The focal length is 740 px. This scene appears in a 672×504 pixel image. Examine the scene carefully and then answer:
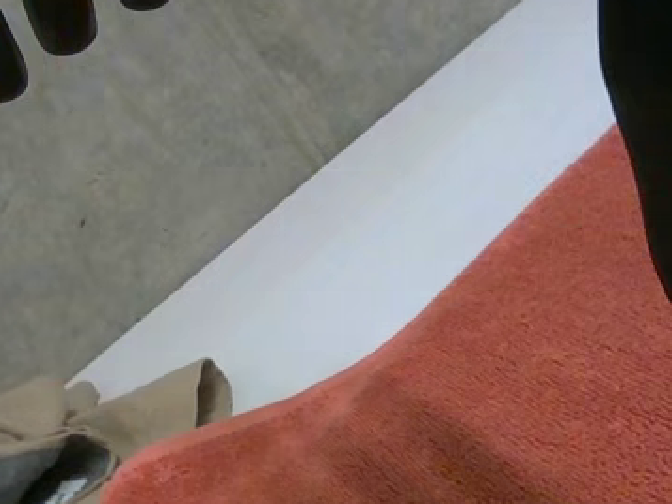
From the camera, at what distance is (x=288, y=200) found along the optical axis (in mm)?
680

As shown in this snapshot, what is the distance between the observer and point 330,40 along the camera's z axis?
2.287 feet

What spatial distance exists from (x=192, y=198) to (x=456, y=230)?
320mm

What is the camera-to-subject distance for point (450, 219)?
1.423 ft

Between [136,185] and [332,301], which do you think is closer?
[332,301]

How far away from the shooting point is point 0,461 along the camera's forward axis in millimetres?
347

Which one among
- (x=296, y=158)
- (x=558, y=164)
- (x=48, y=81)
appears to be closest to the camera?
(x=558, y=164)

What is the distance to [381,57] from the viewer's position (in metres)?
0.720

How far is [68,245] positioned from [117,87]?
143 mm

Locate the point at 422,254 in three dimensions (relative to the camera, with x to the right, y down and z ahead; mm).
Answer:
(48, 2, 417)

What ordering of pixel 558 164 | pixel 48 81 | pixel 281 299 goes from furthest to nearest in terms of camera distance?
pixel 48 81
pixel 281 299
pixel 558 164

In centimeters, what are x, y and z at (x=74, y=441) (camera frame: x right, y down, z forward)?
(-13.3, 9.6, 36.4)

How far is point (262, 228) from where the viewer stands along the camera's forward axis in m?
0.662

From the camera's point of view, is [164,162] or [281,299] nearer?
[281,299]

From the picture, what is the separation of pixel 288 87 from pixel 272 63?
0.089 feet

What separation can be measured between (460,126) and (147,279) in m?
0.306

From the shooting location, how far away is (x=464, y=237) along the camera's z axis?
15.94 inches

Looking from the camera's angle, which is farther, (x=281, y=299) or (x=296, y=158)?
(x=296, y=158)

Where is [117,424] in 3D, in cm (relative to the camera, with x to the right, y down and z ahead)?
(-11.8, 9.3, 38.9)

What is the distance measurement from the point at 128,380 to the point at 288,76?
0.316 meters

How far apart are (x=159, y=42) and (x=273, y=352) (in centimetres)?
33.8

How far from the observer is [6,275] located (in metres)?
0.613

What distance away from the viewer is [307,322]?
1.423 ft
